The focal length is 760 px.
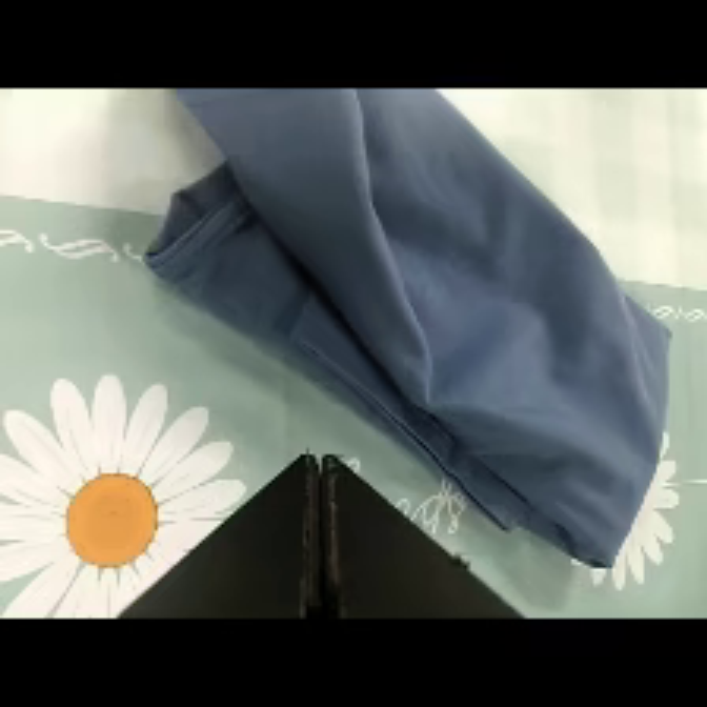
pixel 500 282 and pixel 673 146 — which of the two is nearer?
pixel 500 282

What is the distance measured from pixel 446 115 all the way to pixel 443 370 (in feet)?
0.465

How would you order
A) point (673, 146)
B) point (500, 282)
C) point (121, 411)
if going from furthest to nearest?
point (673, 146), point (500, 282), point (121, 411)

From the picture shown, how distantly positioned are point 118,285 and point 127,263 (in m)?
0.011

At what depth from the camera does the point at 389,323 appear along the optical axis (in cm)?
35.7

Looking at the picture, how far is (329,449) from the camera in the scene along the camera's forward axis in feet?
1.218

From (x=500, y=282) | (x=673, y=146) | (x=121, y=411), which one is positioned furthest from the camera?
(x=673, y=146)

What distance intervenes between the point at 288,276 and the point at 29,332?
120 millimetres

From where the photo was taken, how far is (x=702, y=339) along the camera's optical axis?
533 millimetres

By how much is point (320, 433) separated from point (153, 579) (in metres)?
0.103

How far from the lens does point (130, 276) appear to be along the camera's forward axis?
32.9 cm

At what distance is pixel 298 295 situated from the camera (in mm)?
364

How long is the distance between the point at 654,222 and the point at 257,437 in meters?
0.331

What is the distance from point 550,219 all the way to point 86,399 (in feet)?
0.848

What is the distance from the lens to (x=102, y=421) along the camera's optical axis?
316mm

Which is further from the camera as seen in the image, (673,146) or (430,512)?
(673,146)

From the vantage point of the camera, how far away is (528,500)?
414 mm

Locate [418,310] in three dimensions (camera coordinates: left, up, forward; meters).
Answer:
(-0.046, 0.028, 0.389)

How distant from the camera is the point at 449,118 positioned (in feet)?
1.349

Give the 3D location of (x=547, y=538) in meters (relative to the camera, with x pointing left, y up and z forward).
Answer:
(-0.124, -0.098, 0.432)

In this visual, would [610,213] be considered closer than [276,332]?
No

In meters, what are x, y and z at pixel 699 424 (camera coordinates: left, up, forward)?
(-0.256, -0.041, 0.524)

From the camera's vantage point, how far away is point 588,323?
0.414m
